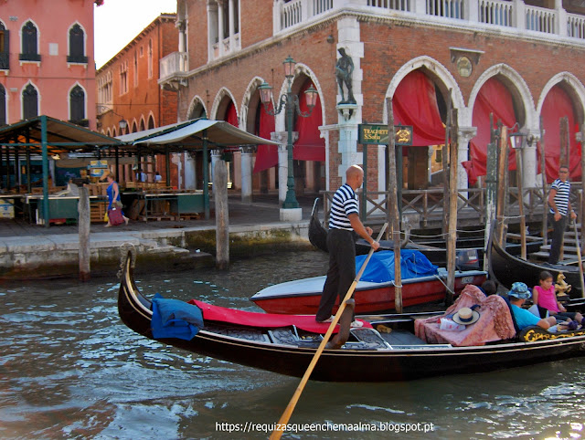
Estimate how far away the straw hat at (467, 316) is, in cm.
463.5
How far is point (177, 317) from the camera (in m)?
3.725
